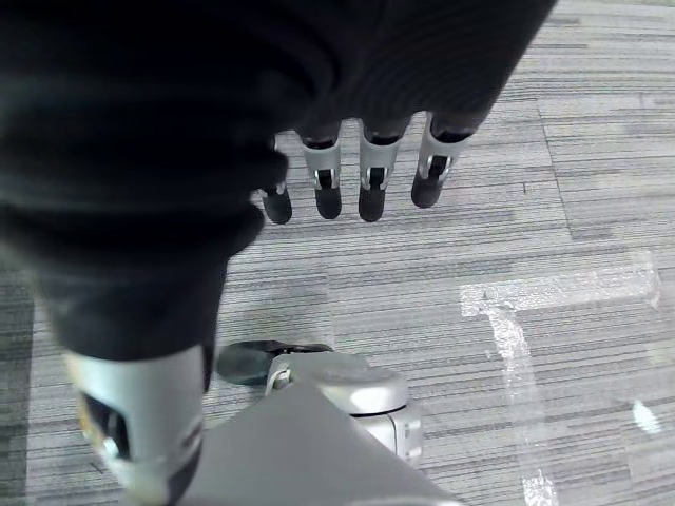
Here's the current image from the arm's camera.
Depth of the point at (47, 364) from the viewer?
Around 53.8cm.
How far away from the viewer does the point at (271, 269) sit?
Around 57.8cm.
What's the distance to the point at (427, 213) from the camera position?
Around 60.7cm.
